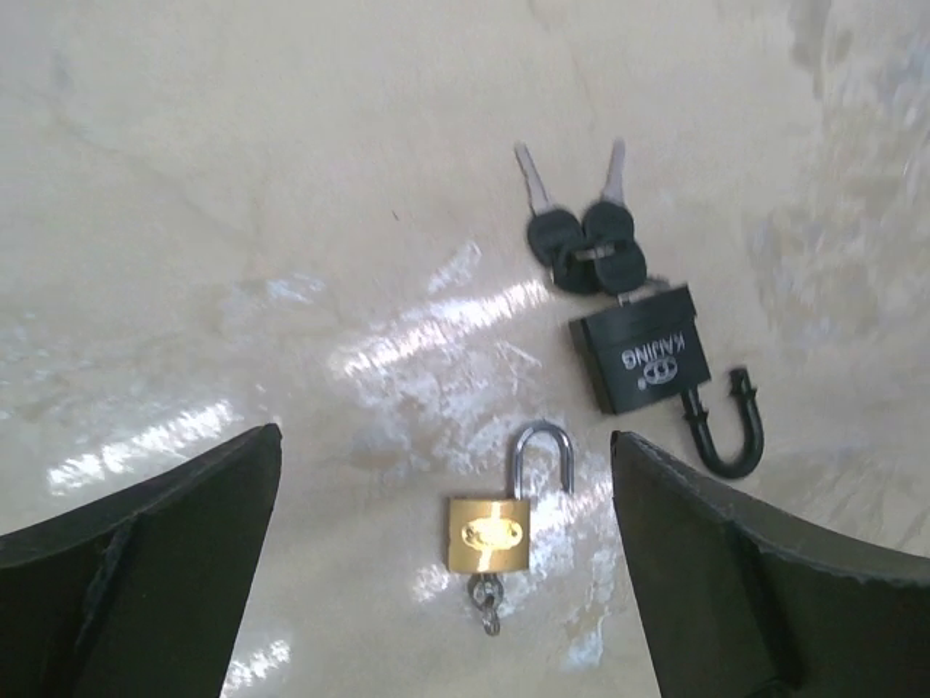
If x runs from the photo's left edge rightward, is the black padlock at (641,349)'s x minus the small brass padlock at (488,530)'s x positive? Answer: Yes.
Which edge of the image, right or left, should be trimmed inward to remove the black padlock at (641,349) while keeping the small brass padlock at (488,530)? Answer: Right.
Printing this photo line by line beginning at the top, would the black padlock at (641,349) start printing earlier than the small brass padlock at (488,530)? Answer: Yes.
